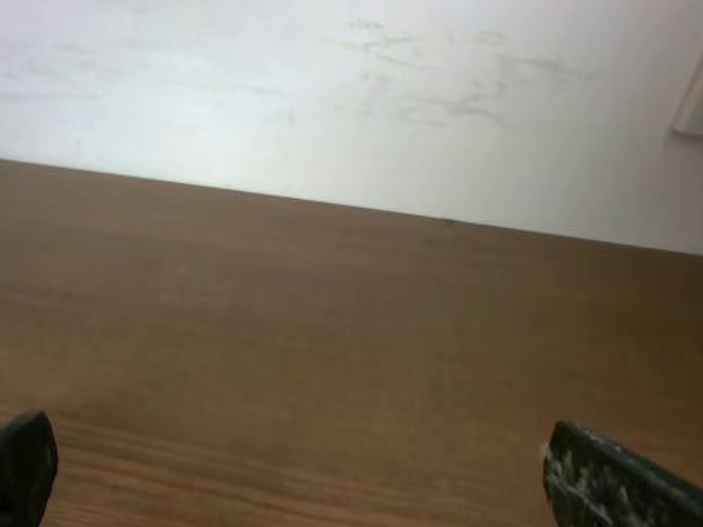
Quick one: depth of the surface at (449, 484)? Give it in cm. 30.0cm
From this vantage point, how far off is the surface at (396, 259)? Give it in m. 0.529m
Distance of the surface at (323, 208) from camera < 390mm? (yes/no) no
